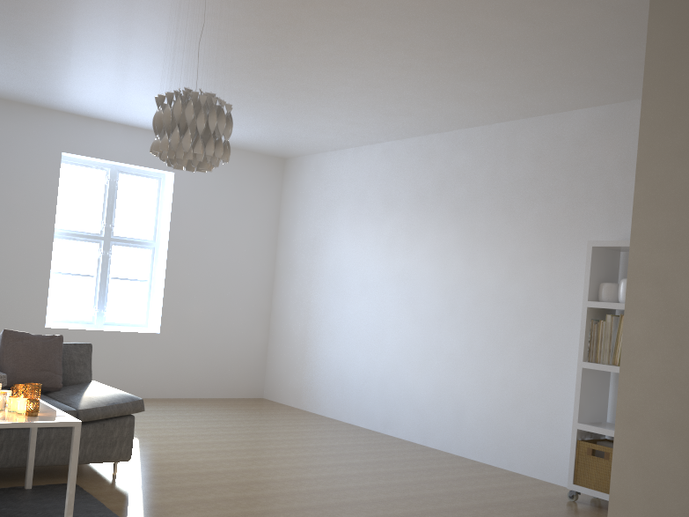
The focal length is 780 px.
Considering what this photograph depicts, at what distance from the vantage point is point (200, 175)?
27.7 feet

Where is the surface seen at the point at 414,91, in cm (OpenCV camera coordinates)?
(51, -123, 582)

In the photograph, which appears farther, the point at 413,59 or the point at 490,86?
the point at 490,86

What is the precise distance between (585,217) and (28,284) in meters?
5.05

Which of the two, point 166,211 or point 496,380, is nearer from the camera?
point 496,380

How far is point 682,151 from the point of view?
1112 mm

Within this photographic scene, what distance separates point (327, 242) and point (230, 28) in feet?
12.4

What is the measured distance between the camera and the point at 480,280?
655 cm

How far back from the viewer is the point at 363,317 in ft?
25.2

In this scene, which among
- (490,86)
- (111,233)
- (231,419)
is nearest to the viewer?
(490,86)

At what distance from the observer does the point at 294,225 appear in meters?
8.83

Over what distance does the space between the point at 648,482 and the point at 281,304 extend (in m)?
7.87

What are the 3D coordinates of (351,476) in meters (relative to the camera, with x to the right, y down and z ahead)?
(0.05, 1.51, 5.34)

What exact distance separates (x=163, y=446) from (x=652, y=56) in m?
5.22

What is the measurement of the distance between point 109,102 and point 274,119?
4.89ft

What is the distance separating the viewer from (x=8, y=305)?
7221mm

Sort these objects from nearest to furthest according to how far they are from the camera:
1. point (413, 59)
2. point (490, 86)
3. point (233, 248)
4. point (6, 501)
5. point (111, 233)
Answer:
point (6, 501) < point (413, 59) < point (490, 86) < point (111, 233) < point (233, 248)

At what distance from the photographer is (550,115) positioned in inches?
243

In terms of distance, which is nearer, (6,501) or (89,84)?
(6,501)

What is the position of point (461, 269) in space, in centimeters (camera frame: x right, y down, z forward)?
(100, 10, 673)

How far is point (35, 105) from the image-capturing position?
24.0ft

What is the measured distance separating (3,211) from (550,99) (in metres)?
4.95

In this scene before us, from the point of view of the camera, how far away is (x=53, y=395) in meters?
4.97
